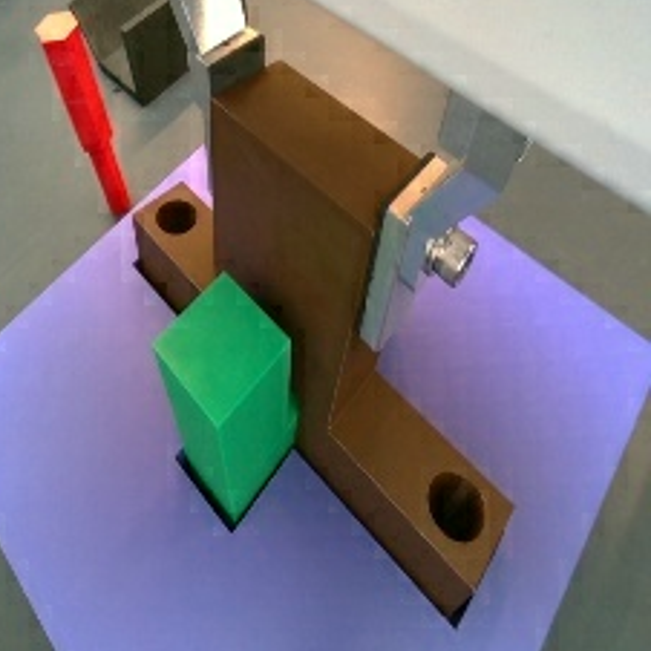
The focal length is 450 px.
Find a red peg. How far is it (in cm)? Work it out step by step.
Location: (61, 38)
Endpoints: (74, 119), (106, 106)
Apparent span = sqrt((106 - 74)**2 + (119 - 106)**2) = 35 px
Physical span ~ 1.9 cm
Distance = focal length * physical span / apparent span = 450 * 1.9 / 35 = 24.4 cm
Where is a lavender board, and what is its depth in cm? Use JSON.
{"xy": [61, 430], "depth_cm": 18.8}
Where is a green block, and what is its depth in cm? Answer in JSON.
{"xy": [226, 364], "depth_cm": 13.4}
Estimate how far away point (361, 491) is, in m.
0.170
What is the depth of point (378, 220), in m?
0.116
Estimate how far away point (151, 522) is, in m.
0.171
